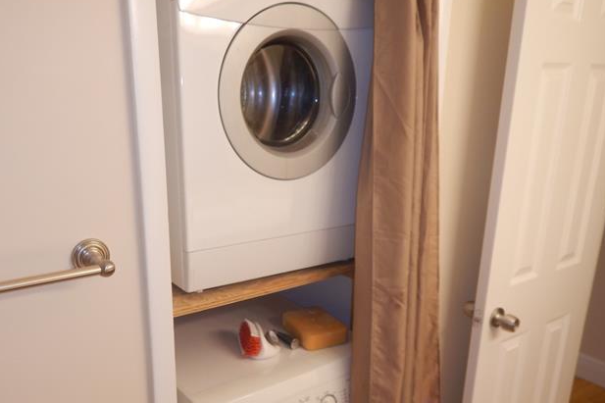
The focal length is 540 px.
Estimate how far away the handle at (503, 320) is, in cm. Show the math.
Edge pixels: (491, 314), (517, 329)
Actual size ≈ 9.0 cm
Size in the image = √((517 - 491)² + (329 - 314)²) = 30 px
Depth = focal length · actual size / size in the image = 540 · 9.0 / 30 = 162.0 cm
